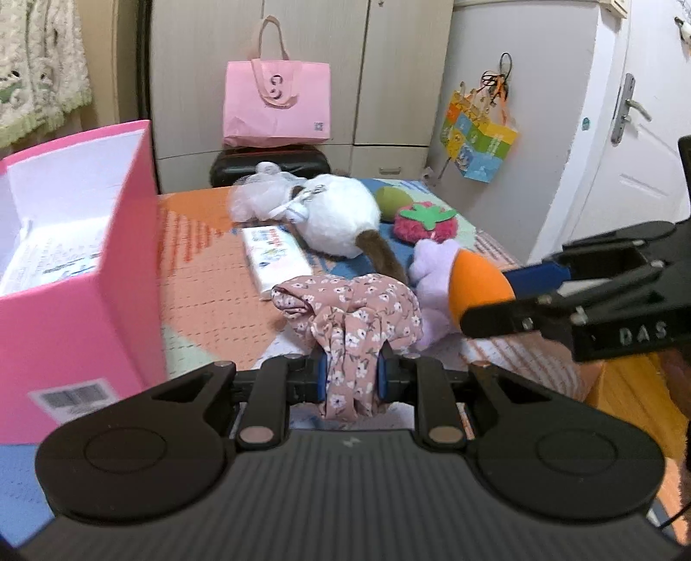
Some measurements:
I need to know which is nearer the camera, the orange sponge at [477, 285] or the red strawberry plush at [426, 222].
the orange sponge
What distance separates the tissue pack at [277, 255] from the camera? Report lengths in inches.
10.1in
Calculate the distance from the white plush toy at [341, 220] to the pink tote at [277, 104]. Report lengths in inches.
29.3in
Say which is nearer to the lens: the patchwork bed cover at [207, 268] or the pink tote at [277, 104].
the patchwork bed cover
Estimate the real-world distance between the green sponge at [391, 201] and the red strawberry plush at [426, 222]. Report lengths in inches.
2.1in
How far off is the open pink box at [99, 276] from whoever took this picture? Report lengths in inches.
3.4in
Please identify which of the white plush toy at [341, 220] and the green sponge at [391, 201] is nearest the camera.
the white plush toy
